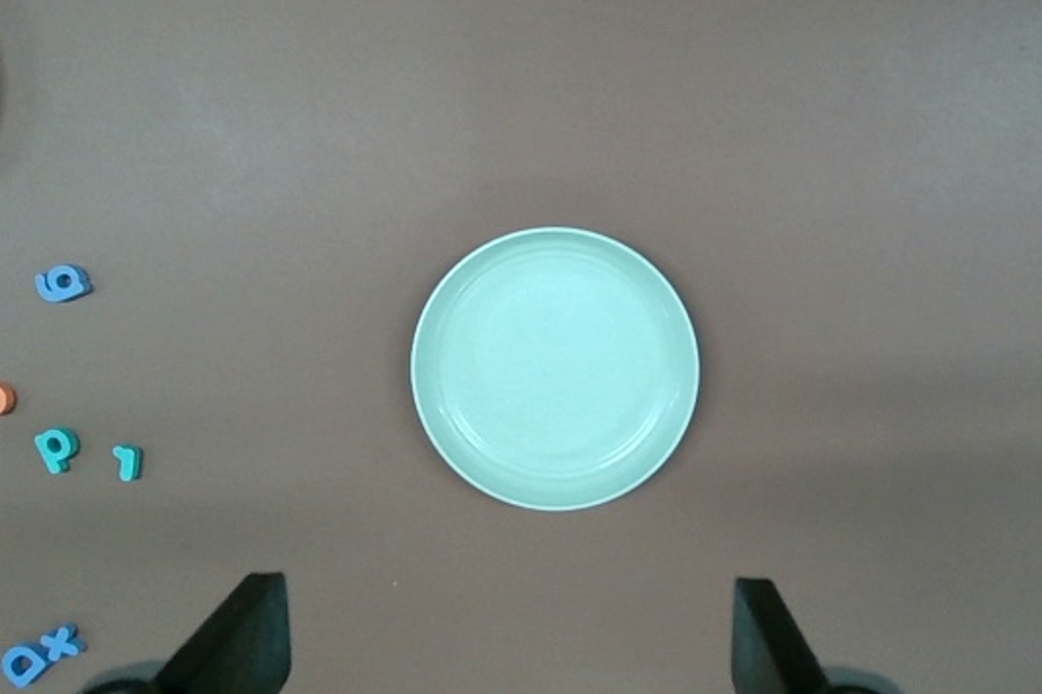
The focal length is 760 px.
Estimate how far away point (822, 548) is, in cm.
55.9
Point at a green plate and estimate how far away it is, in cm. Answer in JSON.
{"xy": [556, 370], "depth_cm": 54.2}
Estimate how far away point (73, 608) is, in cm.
58.0
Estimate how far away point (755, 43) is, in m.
0.516
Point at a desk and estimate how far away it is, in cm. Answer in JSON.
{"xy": [874, 81], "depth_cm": 51.7}
